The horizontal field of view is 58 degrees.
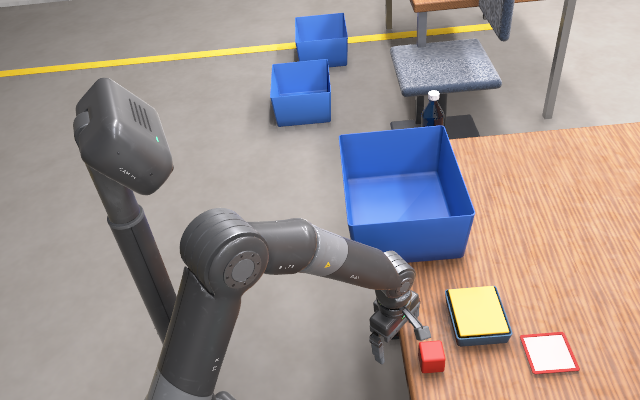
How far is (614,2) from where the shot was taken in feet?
14.58

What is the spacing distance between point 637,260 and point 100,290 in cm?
218.0

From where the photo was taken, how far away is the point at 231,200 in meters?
3.04

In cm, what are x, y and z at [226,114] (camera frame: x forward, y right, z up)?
(369.3, -60.1, 55.0)

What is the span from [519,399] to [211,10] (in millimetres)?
4586

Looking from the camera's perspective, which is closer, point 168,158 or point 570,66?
point 168,158

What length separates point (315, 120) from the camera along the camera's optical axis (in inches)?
137.79

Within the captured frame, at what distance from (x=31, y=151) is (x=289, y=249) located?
10.682ft

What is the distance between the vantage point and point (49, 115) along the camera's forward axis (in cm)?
388.1

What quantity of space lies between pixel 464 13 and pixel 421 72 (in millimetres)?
2009

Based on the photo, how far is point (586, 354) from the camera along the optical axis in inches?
47.89

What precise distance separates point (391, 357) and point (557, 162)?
39.01 inches

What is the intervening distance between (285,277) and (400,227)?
4.314 feet

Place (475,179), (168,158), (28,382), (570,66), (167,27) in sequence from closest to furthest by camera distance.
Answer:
(168,158), (475,179), (28,382), (570,66), (167,27)

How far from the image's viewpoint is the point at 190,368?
0.82m

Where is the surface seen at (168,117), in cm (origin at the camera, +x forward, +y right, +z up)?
(372.7, -98.4, 53.6)

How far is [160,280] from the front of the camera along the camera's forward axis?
0.90 meters

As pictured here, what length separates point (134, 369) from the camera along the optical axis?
2.29m

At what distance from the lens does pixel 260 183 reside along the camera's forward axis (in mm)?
3123

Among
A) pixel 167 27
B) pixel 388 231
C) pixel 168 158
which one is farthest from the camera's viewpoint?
pixel 167 27

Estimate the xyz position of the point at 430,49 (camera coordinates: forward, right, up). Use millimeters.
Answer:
(2994, 576, 785)

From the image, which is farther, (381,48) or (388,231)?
(381,48)
